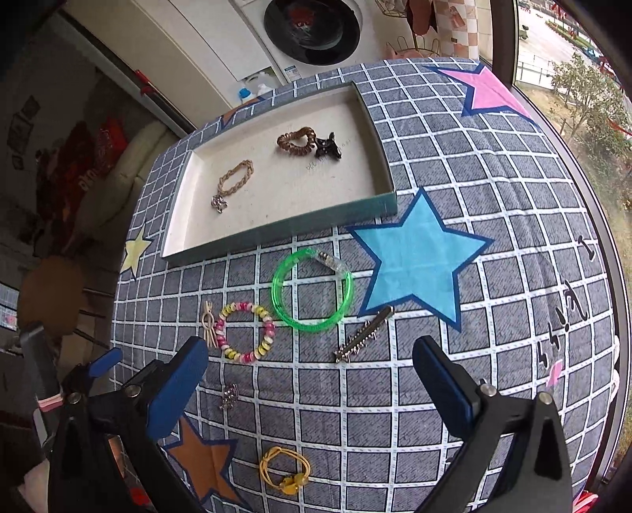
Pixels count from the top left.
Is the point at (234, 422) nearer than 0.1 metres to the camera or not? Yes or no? No.
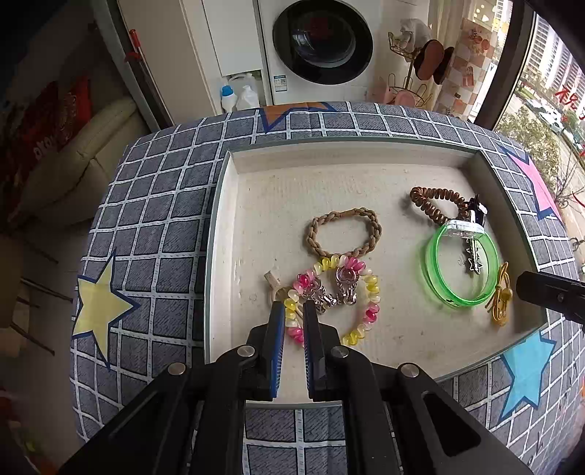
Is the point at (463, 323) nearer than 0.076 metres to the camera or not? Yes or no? No.
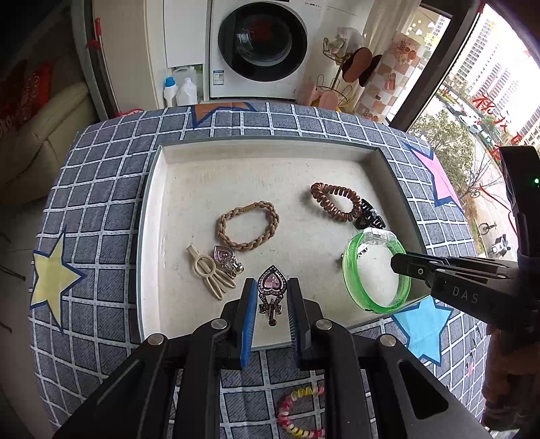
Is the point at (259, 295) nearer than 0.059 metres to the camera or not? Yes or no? No.
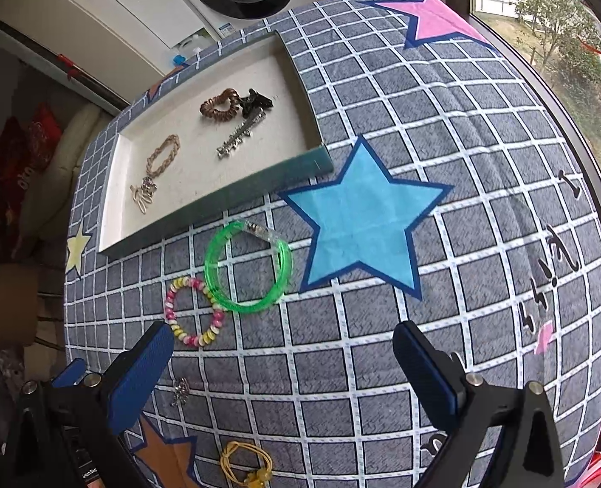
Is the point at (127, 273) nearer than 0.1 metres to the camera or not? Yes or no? No.
